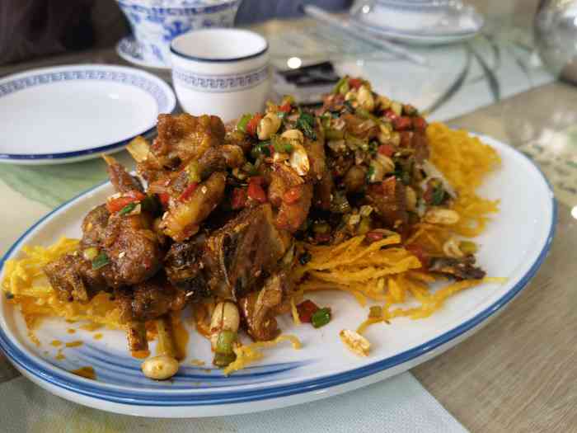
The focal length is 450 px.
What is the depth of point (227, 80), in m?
0.331
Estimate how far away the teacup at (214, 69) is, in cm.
36.0
